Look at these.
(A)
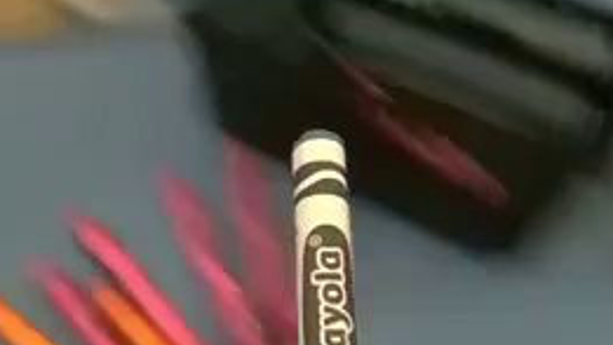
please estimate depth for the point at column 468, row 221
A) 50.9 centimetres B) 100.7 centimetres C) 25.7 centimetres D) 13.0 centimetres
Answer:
C
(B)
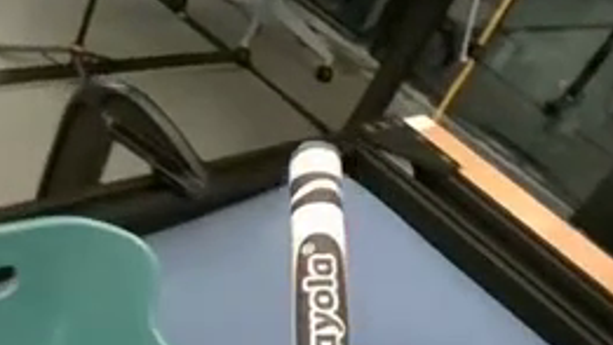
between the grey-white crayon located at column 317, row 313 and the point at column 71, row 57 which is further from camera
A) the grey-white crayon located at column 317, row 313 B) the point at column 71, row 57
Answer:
B
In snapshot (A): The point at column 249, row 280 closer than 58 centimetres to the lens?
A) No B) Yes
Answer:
B
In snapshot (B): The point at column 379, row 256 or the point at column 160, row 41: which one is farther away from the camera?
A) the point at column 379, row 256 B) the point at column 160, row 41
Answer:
B
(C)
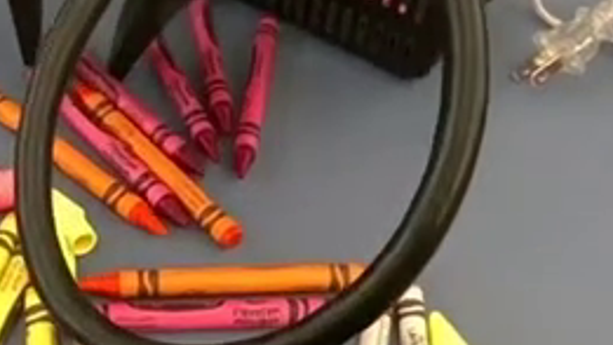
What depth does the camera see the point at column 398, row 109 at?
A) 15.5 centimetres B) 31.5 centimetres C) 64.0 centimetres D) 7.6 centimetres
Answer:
B
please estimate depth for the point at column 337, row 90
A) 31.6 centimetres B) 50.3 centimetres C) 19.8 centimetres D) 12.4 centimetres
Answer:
A
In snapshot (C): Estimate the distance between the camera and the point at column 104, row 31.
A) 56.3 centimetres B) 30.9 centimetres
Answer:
B
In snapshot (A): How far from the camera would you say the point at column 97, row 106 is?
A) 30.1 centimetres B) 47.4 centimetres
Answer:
A
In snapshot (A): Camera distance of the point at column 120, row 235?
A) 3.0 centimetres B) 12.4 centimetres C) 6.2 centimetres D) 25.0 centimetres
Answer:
D
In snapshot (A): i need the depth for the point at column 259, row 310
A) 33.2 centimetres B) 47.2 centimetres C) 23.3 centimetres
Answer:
C
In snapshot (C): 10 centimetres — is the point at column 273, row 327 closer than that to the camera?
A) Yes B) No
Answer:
B
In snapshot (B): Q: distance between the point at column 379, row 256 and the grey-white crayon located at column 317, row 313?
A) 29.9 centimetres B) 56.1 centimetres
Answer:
A
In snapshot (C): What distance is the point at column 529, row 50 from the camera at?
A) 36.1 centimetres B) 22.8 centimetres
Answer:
A
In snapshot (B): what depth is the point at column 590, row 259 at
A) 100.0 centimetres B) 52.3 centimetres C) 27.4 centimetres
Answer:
B
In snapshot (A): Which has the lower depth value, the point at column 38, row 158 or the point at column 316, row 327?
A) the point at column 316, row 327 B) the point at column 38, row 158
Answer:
A
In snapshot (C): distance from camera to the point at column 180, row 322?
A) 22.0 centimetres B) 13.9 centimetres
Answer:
A
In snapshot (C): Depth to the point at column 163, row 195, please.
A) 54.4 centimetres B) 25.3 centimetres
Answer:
B
